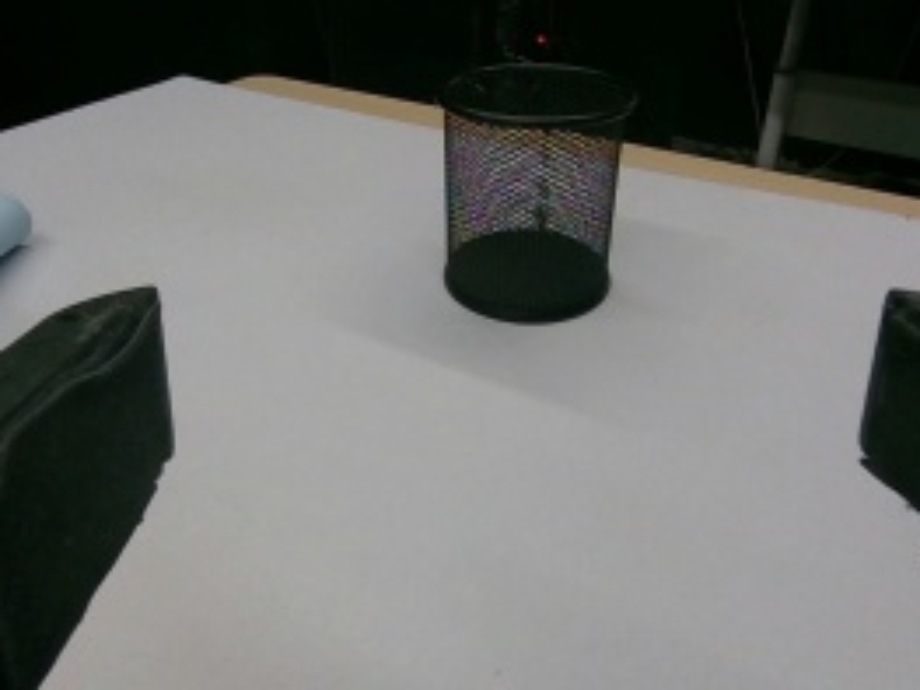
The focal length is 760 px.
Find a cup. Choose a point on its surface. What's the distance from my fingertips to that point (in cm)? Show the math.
Where the fingertips would meet: pixel (506, 313), depth ≈ 11.2 cm
Cup: pixel (557, 190), depth ≈ 32.4 cm
Forward = object depth - fingertip depth = 32.4 - 11.2 = 21.2 cm
Right of the fingertips ≈ 3.9 cm
Down from the fingertips ≈ -3.9 cm
Total distance = √(forward² + right² + down²) = √(21.2² + 3.9² + (-3.9)²) = 21.9 cm
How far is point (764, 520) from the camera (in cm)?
25.1
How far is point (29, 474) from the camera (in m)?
0.060
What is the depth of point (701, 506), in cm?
25.6
